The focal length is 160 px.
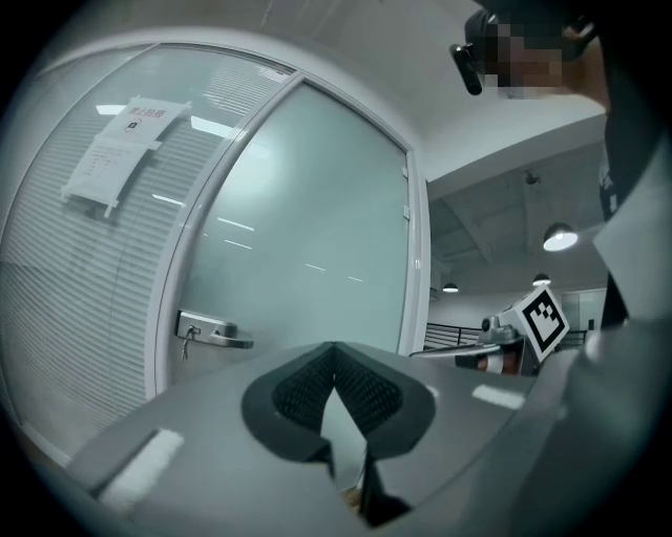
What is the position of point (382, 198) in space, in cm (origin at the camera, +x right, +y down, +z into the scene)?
(23.8, -34.5, 74.7)

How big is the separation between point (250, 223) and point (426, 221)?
3.034 ft

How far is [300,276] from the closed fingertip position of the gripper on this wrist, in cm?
40.3

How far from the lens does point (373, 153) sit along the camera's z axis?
769mm

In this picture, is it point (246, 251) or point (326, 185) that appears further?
point (326, 185)

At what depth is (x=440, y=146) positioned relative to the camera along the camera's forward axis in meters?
0.942

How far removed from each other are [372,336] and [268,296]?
44.1 centimetres

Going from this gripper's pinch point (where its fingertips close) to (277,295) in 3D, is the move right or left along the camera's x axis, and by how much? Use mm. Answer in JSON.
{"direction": "left", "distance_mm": 180}

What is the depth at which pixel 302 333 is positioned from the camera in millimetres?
474

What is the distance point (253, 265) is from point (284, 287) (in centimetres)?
11.1

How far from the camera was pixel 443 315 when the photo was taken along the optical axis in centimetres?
478.4

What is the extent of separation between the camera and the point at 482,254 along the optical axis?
3.684 m

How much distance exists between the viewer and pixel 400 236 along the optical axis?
2.565 ft

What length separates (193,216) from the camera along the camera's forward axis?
319 mm

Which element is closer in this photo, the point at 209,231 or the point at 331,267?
the point at 209,231

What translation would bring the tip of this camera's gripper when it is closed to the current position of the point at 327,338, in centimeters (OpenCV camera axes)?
(-3.7, 19.2, 40.3)

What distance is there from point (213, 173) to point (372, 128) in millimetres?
980

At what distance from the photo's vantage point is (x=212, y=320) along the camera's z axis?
0.345m

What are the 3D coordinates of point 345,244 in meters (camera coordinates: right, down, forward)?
(0.040, -0.084, 0.599)

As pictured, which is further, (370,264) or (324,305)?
(370,264)

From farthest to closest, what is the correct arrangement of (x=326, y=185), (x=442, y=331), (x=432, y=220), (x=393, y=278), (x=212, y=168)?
(x=442, y=331) > (x=432, y=220) > (x=393, y=278) > (x=326, y=185) > (x=212, y=168)

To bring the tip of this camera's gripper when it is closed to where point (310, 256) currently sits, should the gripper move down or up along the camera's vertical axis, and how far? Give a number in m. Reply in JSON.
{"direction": "up", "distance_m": 0.088}

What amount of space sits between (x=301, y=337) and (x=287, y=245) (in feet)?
0.961

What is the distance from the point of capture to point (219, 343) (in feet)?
1.084

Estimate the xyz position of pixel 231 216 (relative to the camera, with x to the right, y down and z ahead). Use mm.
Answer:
(-303, -147, 403)

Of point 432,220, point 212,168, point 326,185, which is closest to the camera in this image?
point 212,168

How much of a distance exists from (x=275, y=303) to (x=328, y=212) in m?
0.370
